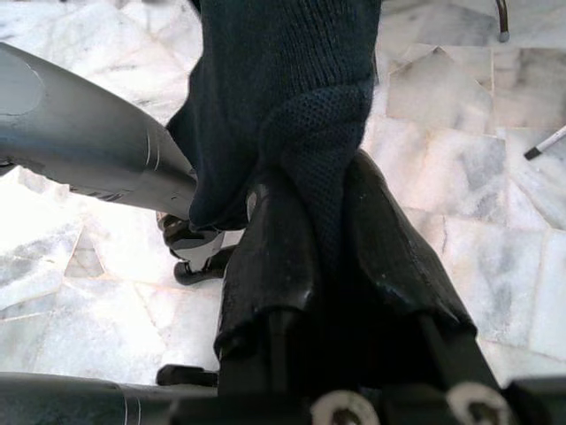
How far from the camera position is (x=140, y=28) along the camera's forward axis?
1.218 m

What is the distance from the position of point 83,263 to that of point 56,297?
0.102 metres

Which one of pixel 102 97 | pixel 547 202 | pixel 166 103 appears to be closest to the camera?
pixel 102 97

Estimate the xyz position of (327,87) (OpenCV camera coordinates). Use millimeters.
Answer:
(8, -21, 62)

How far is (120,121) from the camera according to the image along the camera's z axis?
11.54 inches

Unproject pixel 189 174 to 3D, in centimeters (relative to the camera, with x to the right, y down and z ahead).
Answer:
(-9.8, -3.5, 37.9)

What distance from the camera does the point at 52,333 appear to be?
87.1 cm

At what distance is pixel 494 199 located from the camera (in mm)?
913

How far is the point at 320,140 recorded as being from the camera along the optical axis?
0.063 m

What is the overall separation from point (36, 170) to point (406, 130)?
922 millimetres

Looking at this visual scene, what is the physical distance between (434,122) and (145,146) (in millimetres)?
901

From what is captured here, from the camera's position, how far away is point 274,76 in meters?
0.068

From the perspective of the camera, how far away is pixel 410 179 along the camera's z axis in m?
0.943

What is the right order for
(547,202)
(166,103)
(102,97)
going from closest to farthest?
(102,97) → (547,202) → (166,103)

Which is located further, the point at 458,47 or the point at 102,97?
the point at 458,47

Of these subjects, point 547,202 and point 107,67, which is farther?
point 107,67

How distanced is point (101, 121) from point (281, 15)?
0.845ft

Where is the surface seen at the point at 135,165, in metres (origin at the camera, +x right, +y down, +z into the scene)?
(-0.128, -0.037, 0.313)

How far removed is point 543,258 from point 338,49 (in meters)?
1.006

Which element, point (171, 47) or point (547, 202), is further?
point (171, 47)

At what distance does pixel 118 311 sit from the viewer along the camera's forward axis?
883mm

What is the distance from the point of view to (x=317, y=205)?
63 millimetres

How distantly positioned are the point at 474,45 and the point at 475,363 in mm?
1310
